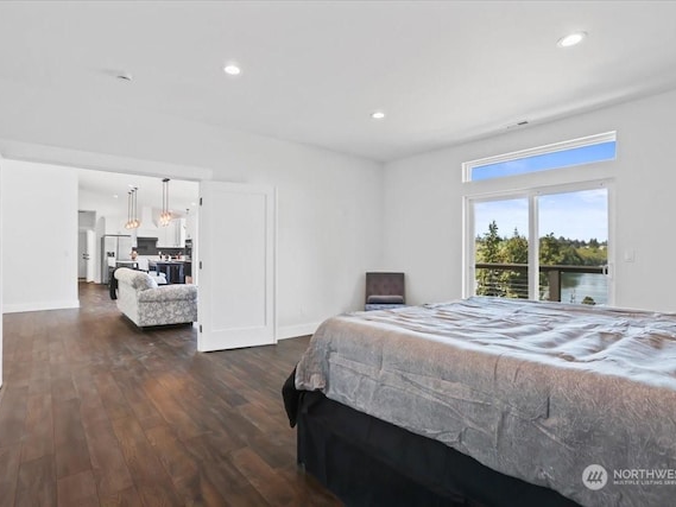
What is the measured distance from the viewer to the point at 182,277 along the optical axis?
10499 millimetres

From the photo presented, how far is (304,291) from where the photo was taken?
5.36 metres

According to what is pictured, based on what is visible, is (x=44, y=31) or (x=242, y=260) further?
(x=242, y=260)

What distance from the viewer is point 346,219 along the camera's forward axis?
5.81 metres

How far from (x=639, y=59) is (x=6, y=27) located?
181 inches

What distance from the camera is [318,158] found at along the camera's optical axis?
5.45 meters

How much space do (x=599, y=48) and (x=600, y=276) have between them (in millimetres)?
2335

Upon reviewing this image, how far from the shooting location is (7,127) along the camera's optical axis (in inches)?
127

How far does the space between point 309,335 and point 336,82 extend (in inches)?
134

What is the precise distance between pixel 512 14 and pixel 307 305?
13.4 feet

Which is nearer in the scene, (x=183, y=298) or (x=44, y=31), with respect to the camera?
(x=44, y=31)

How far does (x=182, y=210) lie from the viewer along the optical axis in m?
13.9

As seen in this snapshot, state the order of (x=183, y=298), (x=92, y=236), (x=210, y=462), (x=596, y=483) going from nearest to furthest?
(x=596, y=483) → (x=210, y=462) → (x=183, y=298) → (x=92, y=236)

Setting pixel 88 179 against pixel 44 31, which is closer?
pixel 44 31

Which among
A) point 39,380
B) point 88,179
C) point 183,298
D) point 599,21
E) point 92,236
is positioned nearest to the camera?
point 599,21

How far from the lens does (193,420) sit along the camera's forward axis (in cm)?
254

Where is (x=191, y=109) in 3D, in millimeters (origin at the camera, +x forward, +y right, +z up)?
(3922, -1563, 1536)

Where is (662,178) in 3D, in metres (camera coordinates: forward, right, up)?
(3.57, 3.03, 0.70)

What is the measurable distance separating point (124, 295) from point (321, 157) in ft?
13.3

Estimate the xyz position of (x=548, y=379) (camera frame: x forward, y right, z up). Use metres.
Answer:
(1.17, 0.65, -0.39)

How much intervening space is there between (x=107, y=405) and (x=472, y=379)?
272 cm

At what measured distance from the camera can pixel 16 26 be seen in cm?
243

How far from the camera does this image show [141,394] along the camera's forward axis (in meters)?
2.97
